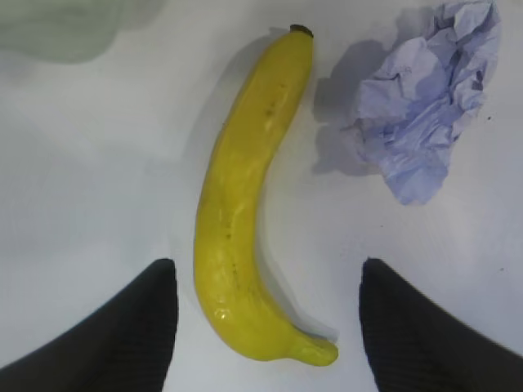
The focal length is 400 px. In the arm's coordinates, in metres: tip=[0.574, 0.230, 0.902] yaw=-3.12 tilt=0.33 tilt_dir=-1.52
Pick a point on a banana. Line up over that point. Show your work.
Banana: at (242, 312)
Spot straight below the gripper: (267, 226)
Offset right in the image: about -0.013 m
Offset up in the image: about -0.041 m
Image right, in the arm's axes = (cos(yaw), sin(yaw)) = (cos(-3.12), sin(-3.12)) = (-1.000, -0.022)
Image up, in the arm's axes = (-sin(yaw), cos(yaw)) = (0.022, -1.000)
Move = offset right * image right + offset up * image up = -0.013 * (-1.000, -0.022) + (-0.041) * (0.022, -1.000) = (0.012, 0.041) m
Goal = tip + move = (0.574, 0.230) + (0.012, 0.041) = (0.586, 0.271) m
Distance to move = sqrt(0.012^2 + 0.041^2) = 0.043 m
Already lined up (within 0.02 m)? 0.043 >= 0.02, so no
